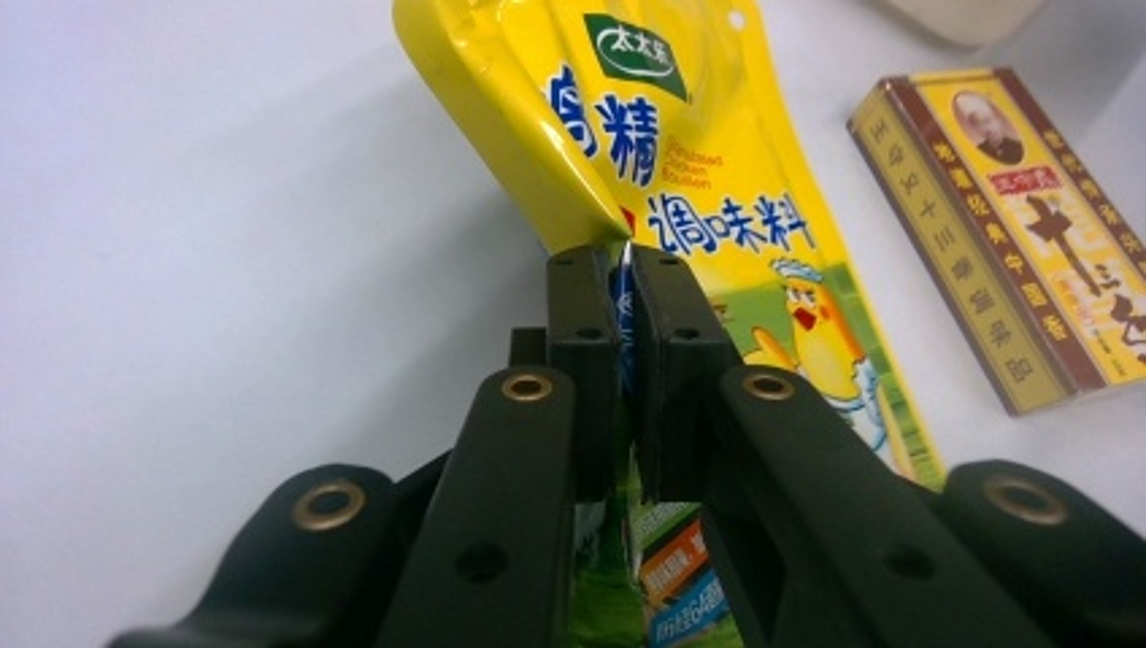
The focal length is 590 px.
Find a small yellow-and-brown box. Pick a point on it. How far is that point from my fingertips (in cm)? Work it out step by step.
Where the fingertips would meet: at (598, 299), depth ≈ 10.8 cm
Small yellow-and-brown box: at (1014, 230), depth ≈ 18.1 cm
Forward = object depth - fingertip depth = 18.1 - 10.8 = 7.3 cm
Right of the fingertips ≈ 13.3 cm
Down from the fingertips ≈ -2.5 cm
Total distance = sqrt(forward^2 + right^2 + down^2) = sqrt(7.3^2 + 13.3^2 + (-2.5)^2) = 15.4 cm
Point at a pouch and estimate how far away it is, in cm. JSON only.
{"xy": [704, 190], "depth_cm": 16.1}
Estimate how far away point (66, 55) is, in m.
0.183
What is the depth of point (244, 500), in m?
0.136
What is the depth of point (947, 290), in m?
0.193
